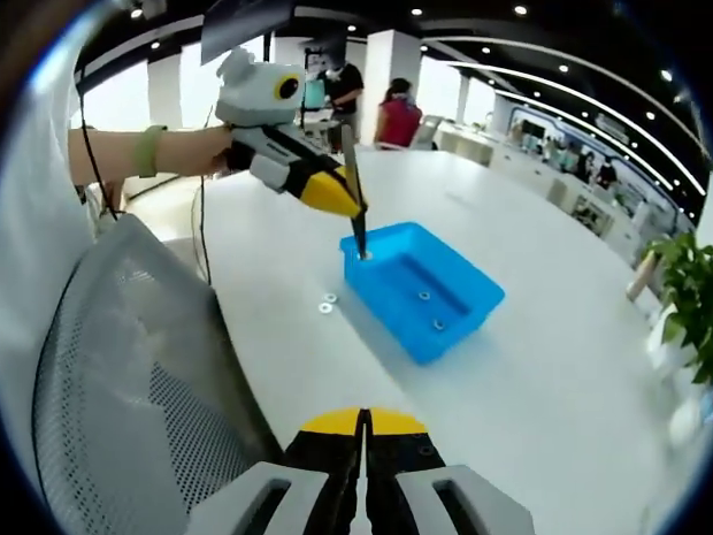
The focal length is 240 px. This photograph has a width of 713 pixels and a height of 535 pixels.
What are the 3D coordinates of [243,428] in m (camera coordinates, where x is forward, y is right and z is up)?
(0.163, -0.103, -0.140)

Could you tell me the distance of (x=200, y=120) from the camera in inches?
106.67

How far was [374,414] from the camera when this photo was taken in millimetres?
90

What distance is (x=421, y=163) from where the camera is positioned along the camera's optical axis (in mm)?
825

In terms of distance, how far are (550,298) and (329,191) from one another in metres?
0.38

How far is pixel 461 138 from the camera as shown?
2.75 meters

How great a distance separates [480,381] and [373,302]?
0.14m

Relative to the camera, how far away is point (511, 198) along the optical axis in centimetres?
67.7

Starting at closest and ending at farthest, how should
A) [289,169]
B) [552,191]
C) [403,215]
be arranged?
[289,169] < [403,215] < [552,191]

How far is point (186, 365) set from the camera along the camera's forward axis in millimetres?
174

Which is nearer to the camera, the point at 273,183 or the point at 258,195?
the point at 273,183

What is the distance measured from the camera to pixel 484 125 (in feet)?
13.60

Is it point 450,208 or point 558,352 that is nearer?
point 558,352

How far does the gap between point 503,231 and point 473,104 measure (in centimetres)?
541.8

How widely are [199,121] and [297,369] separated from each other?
4.25m

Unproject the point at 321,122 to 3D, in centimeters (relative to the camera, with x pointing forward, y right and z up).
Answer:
(207.5, -34.9, 143.8)

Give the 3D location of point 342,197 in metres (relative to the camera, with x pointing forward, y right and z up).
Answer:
(0.187, -0.011, 0.056)

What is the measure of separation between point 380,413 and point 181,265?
0.28 meters

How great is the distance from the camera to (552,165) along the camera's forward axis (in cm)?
310.2

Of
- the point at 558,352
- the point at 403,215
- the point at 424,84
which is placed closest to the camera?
the point at 558,352

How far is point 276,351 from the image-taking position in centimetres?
22.3

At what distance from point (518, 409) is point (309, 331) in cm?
23.8

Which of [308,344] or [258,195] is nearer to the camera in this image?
[308,344]
